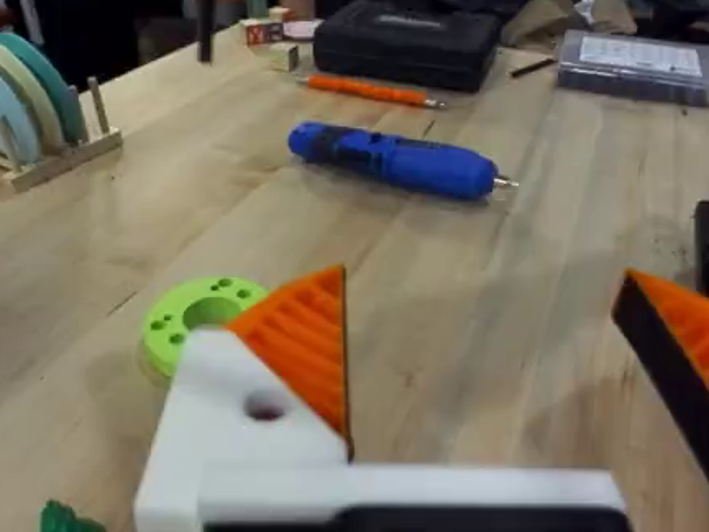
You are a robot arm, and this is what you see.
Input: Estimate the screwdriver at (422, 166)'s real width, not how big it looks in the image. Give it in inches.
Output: About 1.7 inches across.
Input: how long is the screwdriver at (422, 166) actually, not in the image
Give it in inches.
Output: It measures roughly 8.9 inches.
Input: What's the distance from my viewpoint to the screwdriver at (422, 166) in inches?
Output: 21.4 inches.
